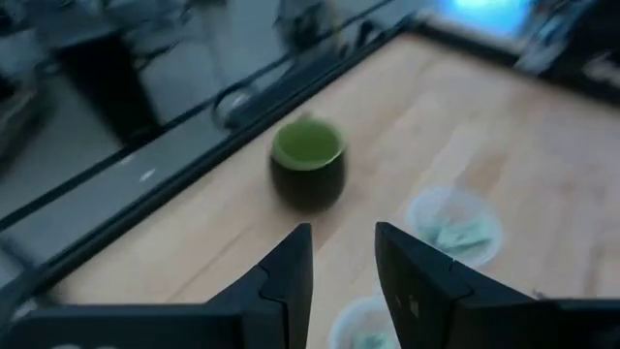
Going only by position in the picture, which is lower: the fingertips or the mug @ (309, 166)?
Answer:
The fingertips
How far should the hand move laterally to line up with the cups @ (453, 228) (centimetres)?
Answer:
17.6 cm right
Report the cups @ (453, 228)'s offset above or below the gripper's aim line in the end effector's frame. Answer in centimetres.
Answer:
14.9 cm down
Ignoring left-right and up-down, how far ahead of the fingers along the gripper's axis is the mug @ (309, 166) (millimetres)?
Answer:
236 mm
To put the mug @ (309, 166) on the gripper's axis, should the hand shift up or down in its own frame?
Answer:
Down
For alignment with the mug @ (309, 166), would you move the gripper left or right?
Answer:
Left
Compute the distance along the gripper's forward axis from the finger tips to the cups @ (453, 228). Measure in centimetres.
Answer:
27.2 cm
